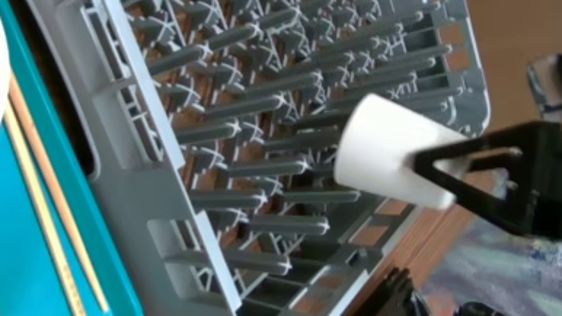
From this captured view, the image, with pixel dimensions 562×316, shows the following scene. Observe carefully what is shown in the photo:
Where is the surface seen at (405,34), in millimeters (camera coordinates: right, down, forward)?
(162, -164, 646)

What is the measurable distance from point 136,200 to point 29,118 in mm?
88

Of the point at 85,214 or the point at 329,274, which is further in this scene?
the point at 329,274

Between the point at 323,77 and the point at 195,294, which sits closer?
the point at 195,294

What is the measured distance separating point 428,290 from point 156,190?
94.9cm

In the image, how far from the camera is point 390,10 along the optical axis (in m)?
0.628

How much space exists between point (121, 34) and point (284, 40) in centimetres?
25.0

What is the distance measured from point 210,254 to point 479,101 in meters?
0.485

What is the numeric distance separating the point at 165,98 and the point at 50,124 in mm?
95

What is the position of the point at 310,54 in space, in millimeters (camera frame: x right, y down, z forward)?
(30, -108, 501)

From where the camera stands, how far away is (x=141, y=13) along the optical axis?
35.4 cm

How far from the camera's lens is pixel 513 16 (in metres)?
0.804

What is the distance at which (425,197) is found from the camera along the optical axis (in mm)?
361

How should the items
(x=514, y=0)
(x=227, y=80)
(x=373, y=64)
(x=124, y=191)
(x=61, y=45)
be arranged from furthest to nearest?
1. (x=514, y=0)
2. (x=373, y=64)
3. (x=227, y=80)
4. (x=124, y=191)
5. (x=61, y=45)

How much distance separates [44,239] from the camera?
29.5 cm

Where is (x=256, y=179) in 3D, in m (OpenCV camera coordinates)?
(-0.023, 0.019, 0.421)

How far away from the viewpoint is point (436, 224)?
0.726 m

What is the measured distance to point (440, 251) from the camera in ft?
2.392

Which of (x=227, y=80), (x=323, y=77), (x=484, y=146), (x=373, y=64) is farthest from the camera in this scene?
(x=373, y=64)

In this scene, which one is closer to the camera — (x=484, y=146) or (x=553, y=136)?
(x=553, y=136)

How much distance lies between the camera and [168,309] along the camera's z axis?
324mm

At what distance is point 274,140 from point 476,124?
312 mm

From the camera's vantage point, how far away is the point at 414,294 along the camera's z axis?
0.616 m
